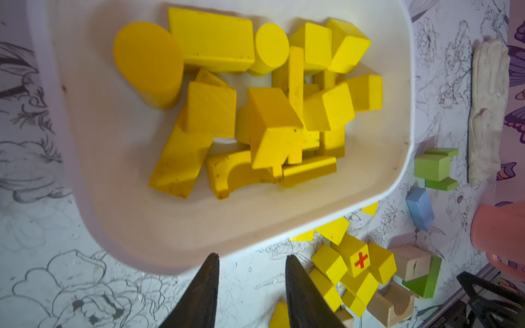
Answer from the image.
1. Am I, at my fingertips, closer than 20 cm to the yellow block at <146, 50>?
Yes.
2. Quick one: is the yellow cube at <350, 42> leftward of the tool tip?
No.
3. Tell me the sideways distance I'd have to cover to line up with the red cross. (Unit: centimetres) Roughly is fine. Positive means left.
-12
4. In the wrist camera image, does the gripper need to move up or down to point straight at the yellow cube at <350, 42>?
up
